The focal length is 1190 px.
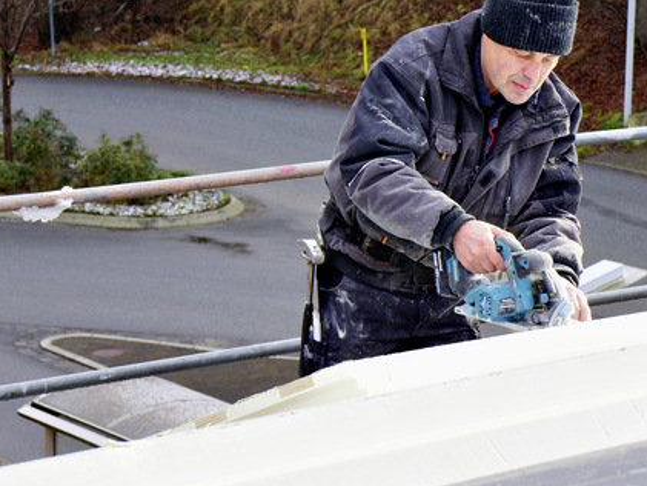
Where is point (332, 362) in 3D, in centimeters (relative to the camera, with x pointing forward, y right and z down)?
(328, 3, 33)

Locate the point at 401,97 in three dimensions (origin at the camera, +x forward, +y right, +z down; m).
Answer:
(2.92, 0.19, -0.36)

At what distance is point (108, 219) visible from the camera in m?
14.5

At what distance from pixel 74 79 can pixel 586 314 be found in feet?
75.7

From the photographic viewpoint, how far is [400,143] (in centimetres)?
285

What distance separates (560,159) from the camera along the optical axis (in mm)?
3154

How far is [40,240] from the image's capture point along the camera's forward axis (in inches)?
541

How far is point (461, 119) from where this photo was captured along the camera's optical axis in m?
3.03

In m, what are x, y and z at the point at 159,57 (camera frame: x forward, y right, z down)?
(26.44, -3.61, -4.07)

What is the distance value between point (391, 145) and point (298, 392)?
1.21 m

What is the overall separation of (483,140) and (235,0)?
85.9ft

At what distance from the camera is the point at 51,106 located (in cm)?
2143

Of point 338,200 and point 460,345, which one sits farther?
point 338,200

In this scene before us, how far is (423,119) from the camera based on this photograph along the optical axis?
2959 mm

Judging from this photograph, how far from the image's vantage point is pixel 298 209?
1505 centimetres

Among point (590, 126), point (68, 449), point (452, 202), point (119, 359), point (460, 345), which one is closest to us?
point (460, 345)

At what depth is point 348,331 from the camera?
3222mm

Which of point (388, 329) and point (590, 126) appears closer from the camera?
point (388, 329)

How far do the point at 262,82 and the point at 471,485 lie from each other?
22527mm

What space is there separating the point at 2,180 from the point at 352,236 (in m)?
12.7

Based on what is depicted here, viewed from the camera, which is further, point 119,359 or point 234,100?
point 234,100

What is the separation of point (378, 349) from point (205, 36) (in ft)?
83.6

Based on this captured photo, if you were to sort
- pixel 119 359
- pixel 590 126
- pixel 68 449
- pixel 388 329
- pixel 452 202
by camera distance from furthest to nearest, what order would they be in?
pixel 590 126 > pixel 119 359 > pixel 68 449 > pixel 388 329 > pixel 452 202
